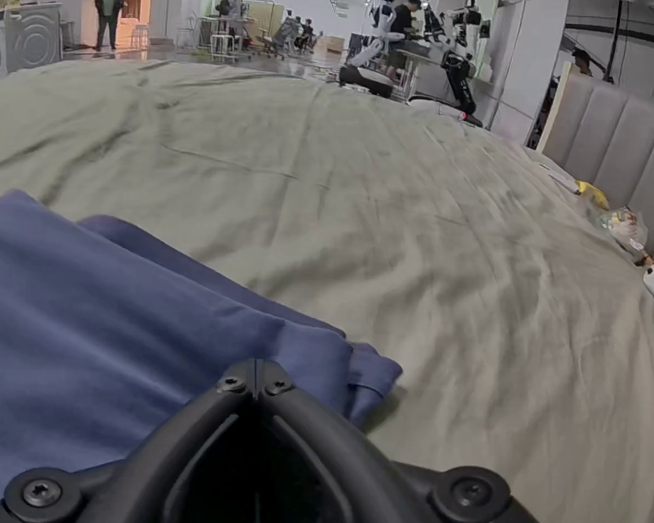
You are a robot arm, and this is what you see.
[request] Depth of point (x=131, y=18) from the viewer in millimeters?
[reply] 4390mm
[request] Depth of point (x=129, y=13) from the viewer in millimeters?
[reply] 4363mm
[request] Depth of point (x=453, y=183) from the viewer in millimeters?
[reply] 419mm
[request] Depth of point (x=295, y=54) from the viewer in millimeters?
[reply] 5460mm
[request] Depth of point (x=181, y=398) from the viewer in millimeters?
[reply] 111mm
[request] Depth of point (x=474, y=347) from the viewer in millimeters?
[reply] 193mm
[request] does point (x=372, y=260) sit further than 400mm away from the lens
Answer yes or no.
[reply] No
